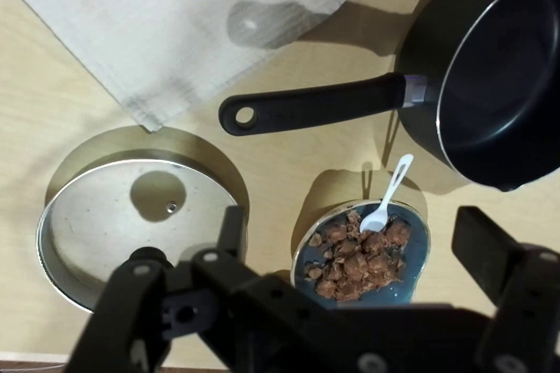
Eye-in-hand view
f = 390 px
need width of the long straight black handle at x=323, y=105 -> 3 cm
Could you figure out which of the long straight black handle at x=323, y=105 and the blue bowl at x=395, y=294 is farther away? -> the blue bowl
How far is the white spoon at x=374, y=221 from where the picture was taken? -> 45 cm
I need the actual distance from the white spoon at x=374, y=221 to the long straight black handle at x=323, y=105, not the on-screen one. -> 18 cm
